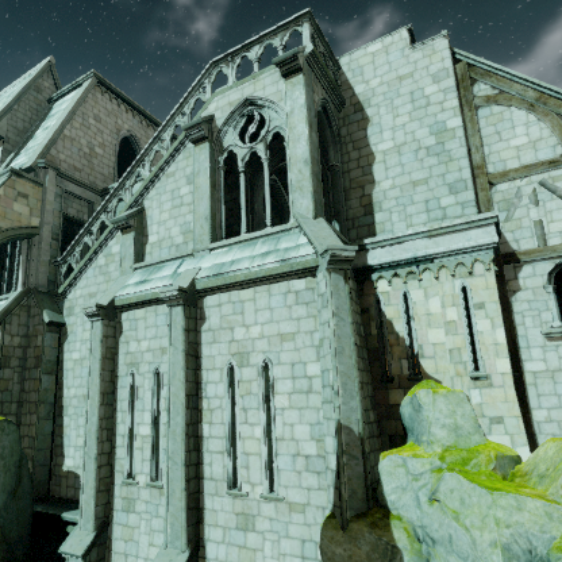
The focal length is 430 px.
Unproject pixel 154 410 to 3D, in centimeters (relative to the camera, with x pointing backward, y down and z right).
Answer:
(-1136, 354, -349)

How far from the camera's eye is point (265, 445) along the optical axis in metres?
9.73

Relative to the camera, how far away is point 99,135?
20477 millimetres

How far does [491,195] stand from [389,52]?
5.79 meters

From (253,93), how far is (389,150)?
4.52 m

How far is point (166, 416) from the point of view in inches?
409

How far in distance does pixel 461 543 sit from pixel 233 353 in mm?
5923

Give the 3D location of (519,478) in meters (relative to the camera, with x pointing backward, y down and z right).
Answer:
(-7.52, 3.27, 3.85)

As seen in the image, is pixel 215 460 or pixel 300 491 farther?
pixel 215 460

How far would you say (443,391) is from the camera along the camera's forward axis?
888 centimetres

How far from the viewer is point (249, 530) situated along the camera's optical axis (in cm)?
943

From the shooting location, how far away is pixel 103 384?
38.9 ft

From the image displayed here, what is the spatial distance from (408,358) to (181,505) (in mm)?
6875

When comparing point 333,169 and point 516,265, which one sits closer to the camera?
point 516,265

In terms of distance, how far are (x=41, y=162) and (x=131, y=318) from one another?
9064mm

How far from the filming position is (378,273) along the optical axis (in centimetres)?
1282

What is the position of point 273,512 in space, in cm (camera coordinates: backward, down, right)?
(-928, 507, -20)

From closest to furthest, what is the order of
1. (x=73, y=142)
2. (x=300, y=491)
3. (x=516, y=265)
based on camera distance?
(x=300, y=491) → (x=516, y=265) → (x=73, y=142)

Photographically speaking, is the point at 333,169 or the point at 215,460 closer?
the point at 215,460

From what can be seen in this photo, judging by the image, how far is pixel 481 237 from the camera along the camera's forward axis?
11706 mm

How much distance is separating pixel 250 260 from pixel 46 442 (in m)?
10.2

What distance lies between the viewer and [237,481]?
397 inches

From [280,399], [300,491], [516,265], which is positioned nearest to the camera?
[300,491]
